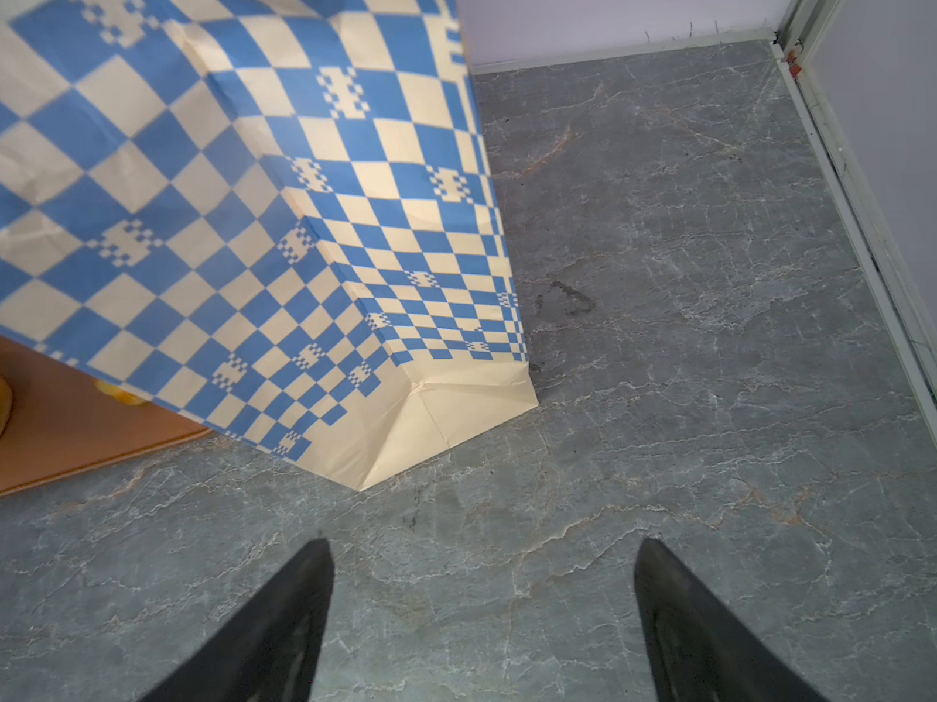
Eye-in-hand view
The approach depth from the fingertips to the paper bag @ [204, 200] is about 5.6 cm.
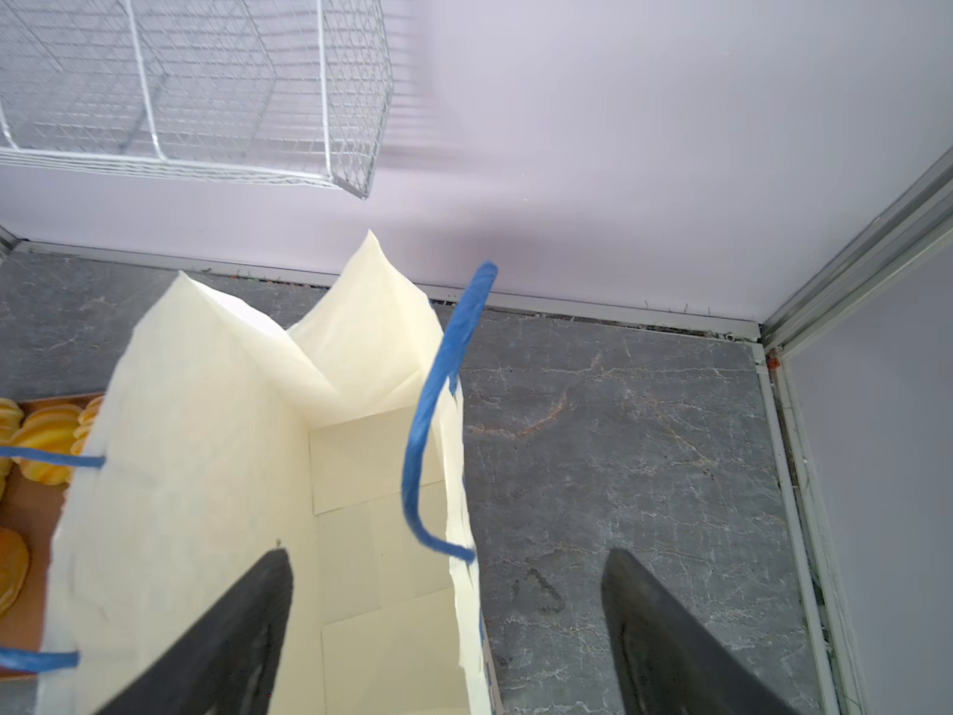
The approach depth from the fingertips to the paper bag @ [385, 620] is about 15.4 cm.
